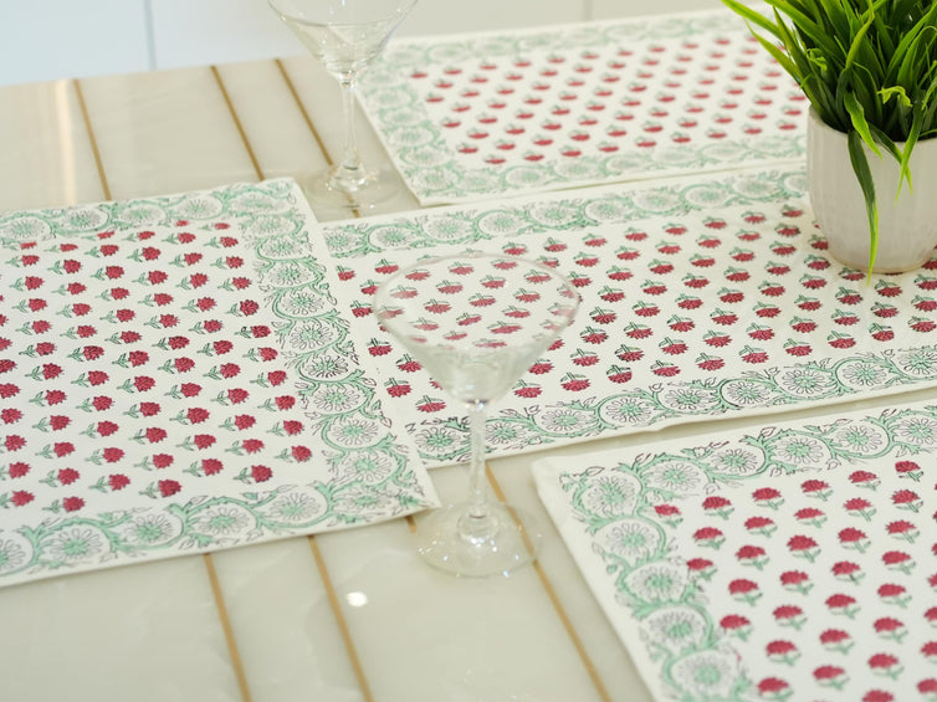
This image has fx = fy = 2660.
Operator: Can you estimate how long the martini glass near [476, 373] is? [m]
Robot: around 0.17 m
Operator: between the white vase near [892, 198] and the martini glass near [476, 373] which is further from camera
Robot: the white vase
